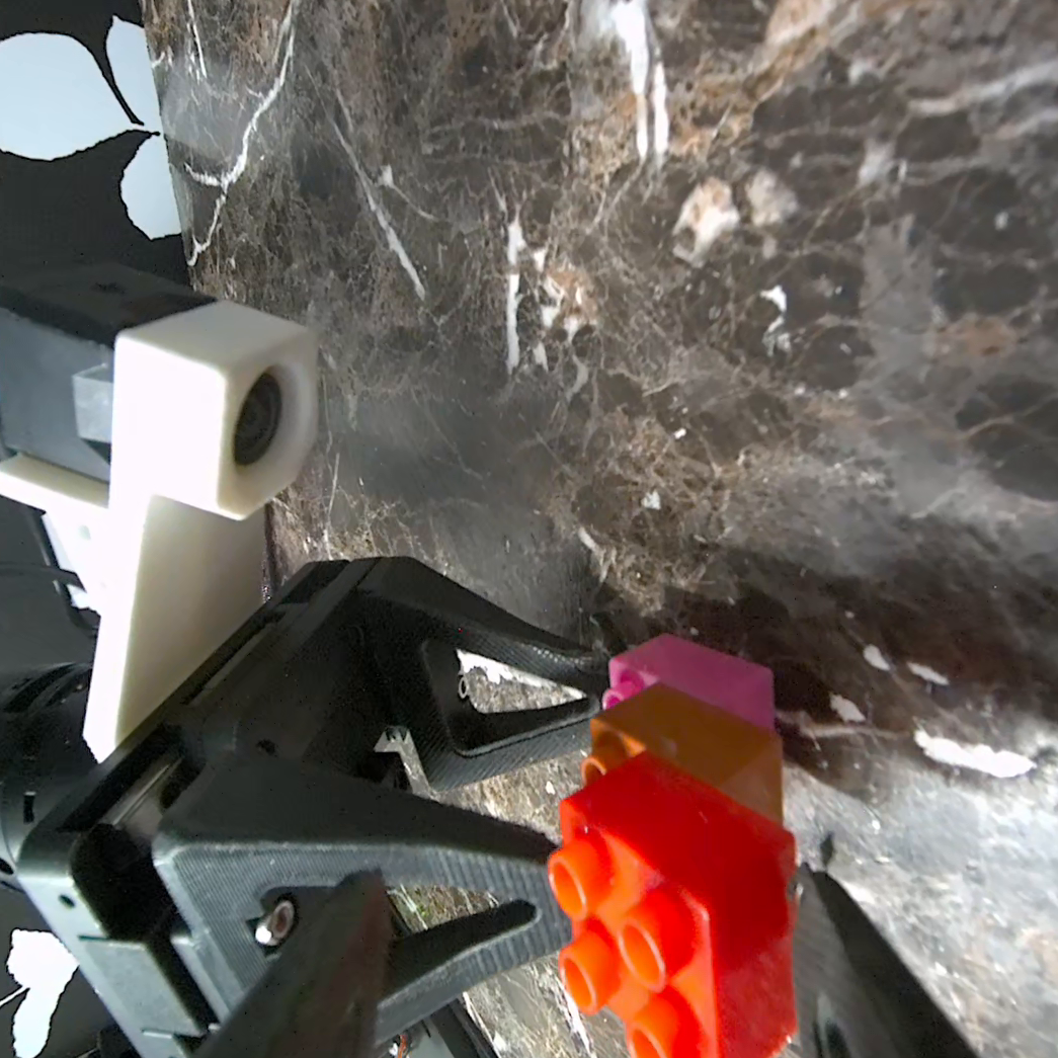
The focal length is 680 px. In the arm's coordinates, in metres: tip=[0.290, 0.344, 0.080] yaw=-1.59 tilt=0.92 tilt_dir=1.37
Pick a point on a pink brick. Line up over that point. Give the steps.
Pink brick: at (722, 679)
Where the gripper would land: (649, 854)
Gap right in the image ≈ -0.023 m (as if seen from straight overhead; perspective puts the point's pixel right of the landing spot)
Gap up in the image ≈ 0.002 m
Image right, in the arm's axes = (cos(yaw), sin(yaw)) = (cos(-1.59), sin(-1.59)) = (-0.019, -1.000)
Image up, in the arm's axes = (-sin(yaw), cos(yaw)) = (1.000, -0.019)
Move = gap right * image right + gap up * image up = -0.023 * (-0.019, -1.000) + 0.002 * (1.000, -0.019) = (0.002, 0.023) m
Target = tip + move = (0.290, 0.344) + (0.002, 0.023) = (0.292, 0.367) m
Distance to move = sqrt(0.002^2 + 0.023^2) = 0.023 m
Lined up before the move (within 0.02 m)? 0.023 >= 0.02, so no
